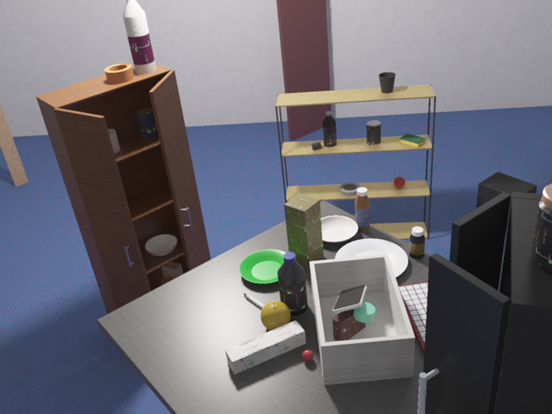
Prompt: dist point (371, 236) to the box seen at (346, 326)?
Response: approximately 0.45 meters

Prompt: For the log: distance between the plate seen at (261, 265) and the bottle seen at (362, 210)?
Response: approximately 0.35 meters

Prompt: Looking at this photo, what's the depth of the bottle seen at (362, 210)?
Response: approximately 1.76 meters

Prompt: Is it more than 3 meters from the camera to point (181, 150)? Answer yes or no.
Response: no

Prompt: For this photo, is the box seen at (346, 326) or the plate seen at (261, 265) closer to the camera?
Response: the box

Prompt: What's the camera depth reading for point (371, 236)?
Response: approximately 1.77 meters

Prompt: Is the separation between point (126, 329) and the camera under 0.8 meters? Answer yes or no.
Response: no

